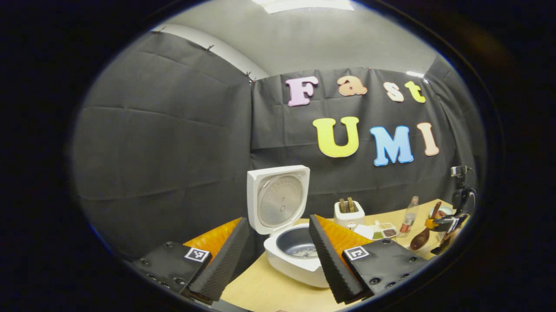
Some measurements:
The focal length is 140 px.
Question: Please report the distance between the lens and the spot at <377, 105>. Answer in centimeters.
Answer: Maybe 83 cm.

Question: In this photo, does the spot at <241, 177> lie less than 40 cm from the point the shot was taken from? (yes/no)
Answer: No

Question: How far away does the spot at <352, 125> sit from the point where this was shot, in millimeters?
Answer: That's 899 mm.

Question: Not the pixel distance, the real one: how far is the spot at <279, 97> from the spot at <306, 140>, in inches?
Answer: About 21 in apart.

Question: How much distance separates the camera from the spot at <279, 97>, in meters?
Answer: Depth: 1.16 m.

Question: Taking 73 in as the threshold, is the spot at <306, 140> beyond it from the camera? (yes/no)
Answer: No

